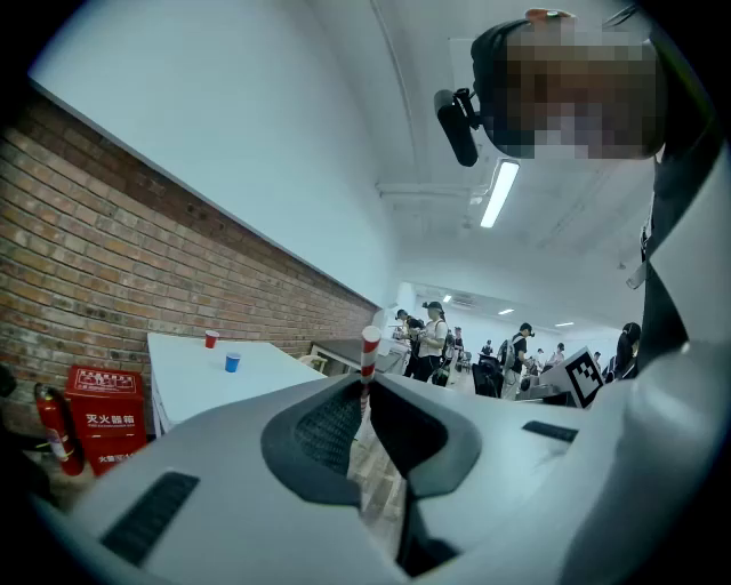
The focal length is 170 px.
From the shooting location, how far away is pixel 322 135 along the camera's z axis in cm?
105.8

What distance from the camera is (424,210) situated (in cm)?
273.5

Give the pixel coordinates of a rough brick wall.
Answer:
(103,251)

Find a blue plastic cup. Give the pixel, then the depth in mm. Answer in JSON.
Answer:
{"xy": [232, 361], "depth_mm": 612}

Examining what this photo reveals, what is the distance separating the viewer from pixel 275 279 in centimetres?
122.3

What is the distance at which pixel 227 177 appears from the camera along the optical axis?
24.32 inches

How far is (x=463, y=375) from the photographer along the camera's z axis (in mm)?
4805

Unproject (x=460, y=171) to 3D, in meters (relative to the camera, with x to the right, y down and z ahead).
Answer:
(1.236, -1.546, 1.816)

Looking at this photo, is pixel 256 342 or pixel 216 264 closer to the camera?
pixel 216 264

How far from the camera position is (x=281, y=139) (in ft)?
2.581

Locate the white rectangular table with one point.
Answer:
(193, 389)

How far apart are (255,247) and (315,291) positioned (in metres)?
0.776

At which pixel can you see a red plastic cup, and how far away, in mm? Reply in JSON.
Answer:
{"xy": [210, 339], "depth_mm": 713}

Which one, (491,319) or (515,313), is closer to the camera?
(515,313)

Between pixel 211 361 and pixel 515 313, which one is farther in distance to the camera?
pixel 515 313

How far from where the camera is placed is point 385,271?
313.7 centimetres

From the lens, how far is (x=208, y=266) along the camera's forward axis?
756 millimetres

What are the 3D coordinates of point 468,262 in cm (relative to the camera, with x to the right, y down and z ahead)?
(208.2, -57.9, 316.2)

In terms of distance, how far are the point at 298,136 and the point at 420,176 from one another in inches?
71.32

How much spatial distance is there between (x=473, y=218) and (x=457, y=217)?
0.973 ft

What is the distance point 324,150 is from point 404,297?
3.498 metres
